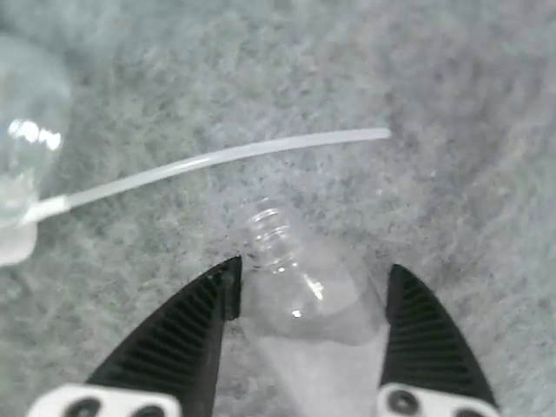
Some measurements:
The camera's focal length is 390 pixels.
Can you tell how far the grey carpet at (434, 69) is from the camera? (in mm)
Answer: 114 mm.
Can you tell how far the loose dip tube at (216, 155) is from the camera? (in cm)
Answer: 11.8 cm.
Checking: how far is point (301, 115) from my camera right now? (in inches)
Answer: 4.6 in.
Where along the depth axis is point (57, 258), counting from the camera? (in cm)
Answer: 12.3 cm.
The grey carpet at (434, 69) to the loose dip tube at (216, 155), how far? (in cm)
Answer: 6.8 cm.
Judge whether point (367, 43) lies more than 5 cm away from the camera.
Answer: Yes.
